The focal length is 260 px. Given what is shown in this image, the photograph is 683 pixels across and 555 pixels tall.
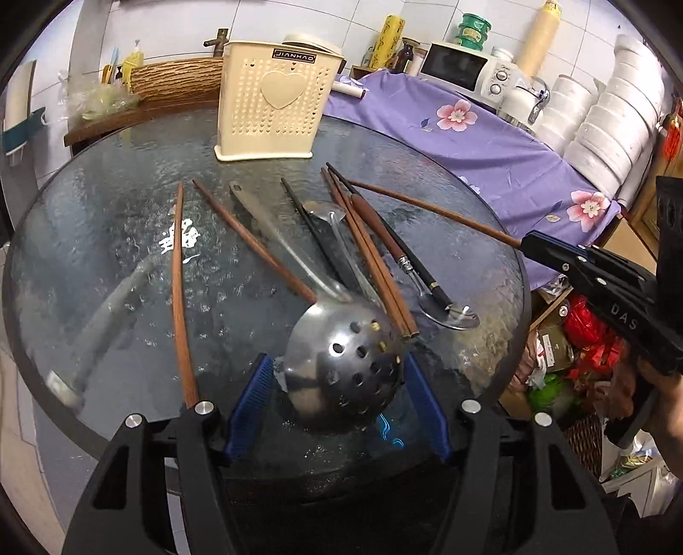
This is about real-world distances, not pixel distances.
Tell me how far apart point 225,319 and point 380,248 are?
14.1 cm

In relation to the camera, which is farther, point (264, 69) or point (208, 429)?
point (264, 69)

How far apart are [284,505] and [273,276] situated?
0.462 ft

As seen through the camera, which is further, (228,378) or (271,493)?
(228,378)

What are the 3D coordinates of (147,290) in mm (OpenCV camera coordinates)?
(-127, 2, 138)

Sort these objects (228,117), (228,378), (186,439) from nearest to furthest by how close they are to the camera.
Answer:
1. (186,439)
2. (228,378)
3. (228,117)

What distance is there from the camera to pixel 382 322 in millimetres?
118

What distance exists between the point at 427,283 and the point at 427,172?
356 millimetres

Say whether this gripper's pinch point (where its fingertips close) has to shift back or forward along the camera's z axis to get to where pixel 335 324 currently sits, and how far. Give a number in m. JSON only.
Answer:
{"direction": "back", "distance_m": 0.018}

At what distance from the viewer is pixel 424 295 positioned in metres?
0.201

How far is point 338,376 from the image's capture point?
0.104 meters

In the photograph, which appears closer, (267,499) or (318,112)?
(267,499)

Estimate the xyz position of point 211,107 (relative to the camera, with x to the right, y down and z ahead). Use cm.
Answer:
(-34.1, -47.7, 50.5)

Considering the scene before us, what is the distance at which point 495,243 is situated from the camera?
0.330 m

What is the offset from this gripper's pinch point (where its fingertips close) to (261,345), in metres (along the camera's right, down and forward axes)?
(-0.044, -0.003, 0.009)

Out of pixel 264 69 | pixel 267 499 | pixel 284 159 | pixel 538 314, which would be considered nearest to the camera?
pixel 267 499

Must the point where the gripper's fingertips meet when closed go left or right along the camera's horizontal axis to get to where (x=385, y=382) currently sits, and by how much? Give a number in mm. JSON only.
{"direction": "right", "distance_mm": 20}

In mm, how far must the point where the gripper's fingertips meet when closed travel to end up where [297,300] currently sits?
54

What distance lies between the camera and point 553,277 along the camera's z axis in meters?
0.631

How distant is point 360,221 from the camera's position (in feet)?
0.788

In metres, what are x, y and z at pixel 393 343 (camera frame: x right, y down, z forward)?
(0.024, 0.025, 0.116)

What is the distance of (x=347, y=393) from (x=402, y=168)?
428mm

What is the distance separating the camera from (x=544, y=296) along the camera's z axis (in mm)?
701

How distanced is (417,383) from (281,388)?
0.224 ft

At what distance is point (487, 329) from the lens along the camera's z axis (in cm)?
19.8

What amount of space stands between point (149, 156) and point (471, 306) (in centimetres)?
43.9

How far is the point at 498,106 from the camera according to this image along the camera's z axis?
686 millimetres
